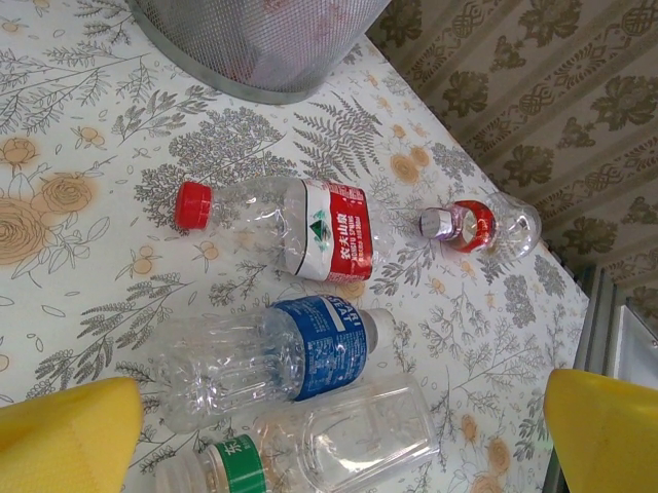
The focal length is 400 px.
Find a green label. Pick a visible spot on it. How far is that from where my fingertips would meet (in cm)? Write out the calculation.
Where the fingertips would meet: at (340, 393), depth: about 9.4 cm
Green label: at (243, 466), depth: about 20.4 cm
Ahead = object depth - fingertip depth = 20.4 - 9.4 = 11.0 cm
Right of the fingertips: about -4.8 cm
Down from the fingertips: about 7.8 cm
Straight-line distance = sqrt(ahead^2 + right^2 + down^2) = sqrt(11.0^2 + (-4.8)^2 + 7.8^2) = 14.3 cm
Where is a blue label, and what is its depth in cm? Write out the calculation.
Location: (330, 324)
Edges: (313, 295), (336, 387)
Size in pixels = sqrt((336 - 313)^2 + (387 - 295)^2) = 95 px
Actual size: about 6.0 cm
Distance = focal length * actual size / size in pixels = 400 * 6.0 / 95 = 25.3 cm
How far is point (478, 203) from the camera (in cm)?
41.5
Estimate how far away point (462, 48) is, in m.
0.552
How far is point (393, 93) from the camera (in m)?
0.516
